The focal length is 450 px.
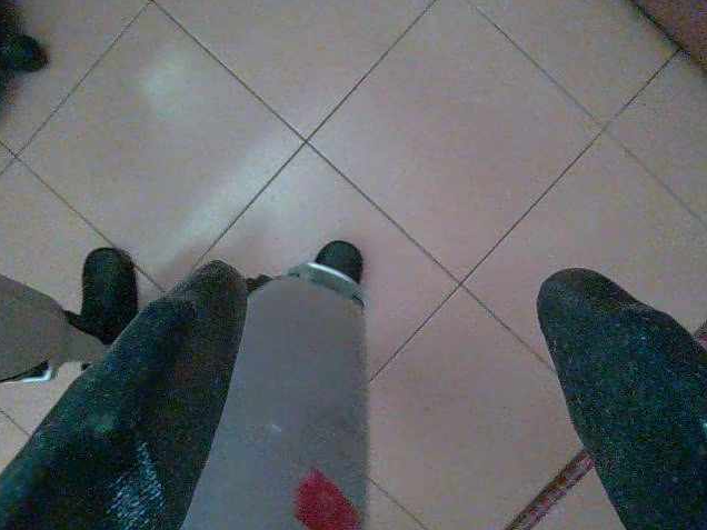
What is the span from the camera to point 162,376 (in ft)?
0.208

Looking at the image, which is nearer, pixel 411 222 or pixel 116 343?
pixel 116 343

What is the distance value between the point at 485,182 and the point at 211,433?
58.8 cm

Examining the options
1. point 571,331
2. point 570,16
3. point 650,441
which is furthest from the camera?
point 570,16

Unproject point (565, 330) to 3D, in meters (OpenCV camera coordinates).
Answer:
(0.042, 0.013, 0.090)

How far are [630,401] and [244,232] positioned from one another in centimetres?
59.5

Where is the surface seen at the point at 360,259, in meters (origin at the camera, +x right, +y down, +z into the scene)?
(0.010, -0.008, 0.623)

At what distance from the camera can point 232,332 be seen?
9.4cm

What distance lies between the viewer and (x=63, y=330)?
1.529ft

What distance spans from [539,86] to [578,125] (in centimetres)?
7.5

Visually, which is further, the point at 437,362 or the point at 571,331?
the point at 437,362

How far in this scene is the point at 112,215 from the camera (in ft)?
2.052

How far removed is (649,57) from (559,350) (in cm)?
68.5

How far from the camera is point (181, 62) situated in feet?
1.972

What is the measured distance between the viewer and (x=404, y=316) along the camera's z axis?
2.076ft

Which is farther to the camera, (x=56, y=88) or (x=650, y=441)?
(x=56, y=88)

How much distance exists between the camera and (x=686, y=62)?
594 mm

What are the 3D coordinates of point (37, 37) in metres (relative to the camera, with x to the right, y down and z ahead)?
(-0.433, -0.312, 0.609)

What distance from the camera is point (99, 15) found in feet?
1.961

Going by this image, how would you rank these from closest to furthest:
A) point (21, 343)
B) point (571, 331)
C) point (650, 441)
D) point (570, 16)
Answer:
point (650, 441) → point (571, 331) → point (21, 343) → point (570, 16)

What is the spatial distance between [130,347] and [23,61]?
738mm

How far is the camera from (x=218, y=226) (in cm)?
63.1

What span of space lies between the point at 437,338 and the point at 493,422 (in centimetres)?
14.5
